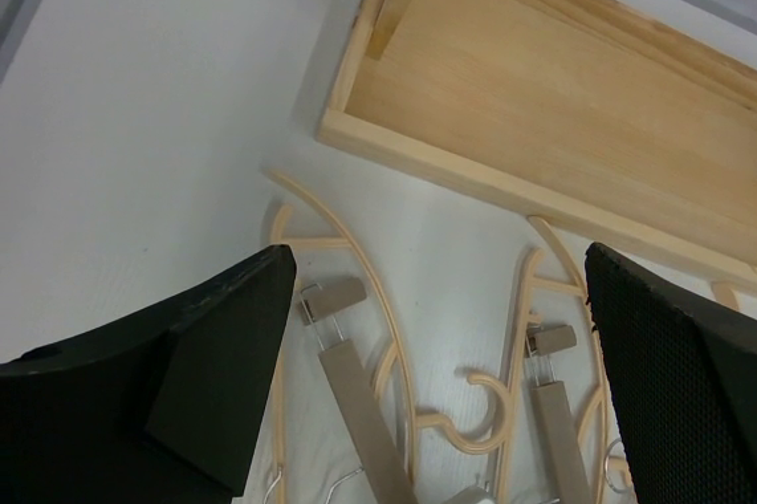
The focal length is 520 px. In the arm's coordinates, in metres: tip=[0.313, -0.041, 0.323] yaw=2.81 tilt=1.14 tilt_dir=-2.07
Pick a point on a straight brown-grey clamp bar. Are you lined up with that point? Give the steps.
Straight brown-grey clamp bar: at (381, 462)
Where the gripper would land if lowered straight down: (316, 298)
Error right in the image: about 0.058 m
Error up in the image: about -0.130 m
Image right, in the arm's axes = (cos(yaw), sin(yaw)) = (cos(2.81), sin(2.81)) = (-0.946, 0.326)
Image up, in the arm's axes = (-sin(yaw), cos(yaw)) = (-0.326, -0.946)
Move = error right * image right + error up * image up = 0.058 * (-0.946, 0.326) + (-0.130) * (-0.326, -0.946) = (-0.012, 0.142) m
Target = tip + move = (0.313, -0.041) + (-0.012, 0.142) = (0.301, 0.101) m
Length of the move = sqrt((-0.012)^2 + 0.142^2) = 0.143 m
Lined up (within 0.02 m)? 0.143 >= 0.02, so no
